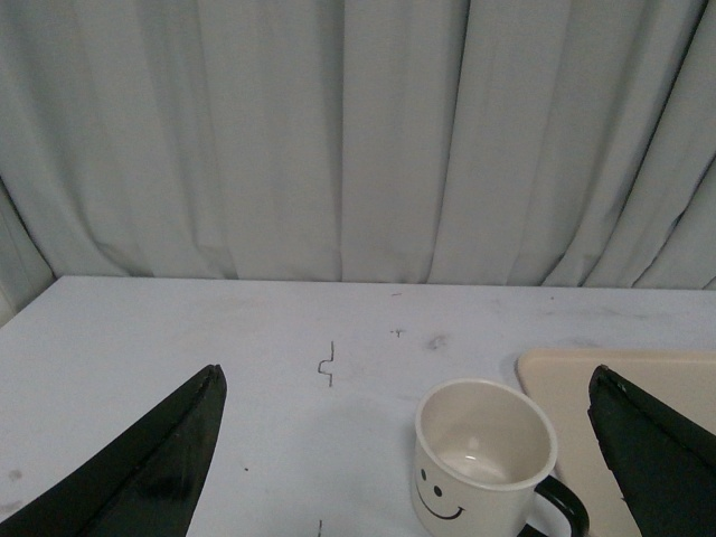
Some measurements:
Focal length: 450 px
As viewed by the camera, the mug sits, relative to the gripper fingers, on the right.
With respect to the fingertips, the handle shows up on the right side of the frame.
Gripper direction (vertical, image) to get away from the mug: up.
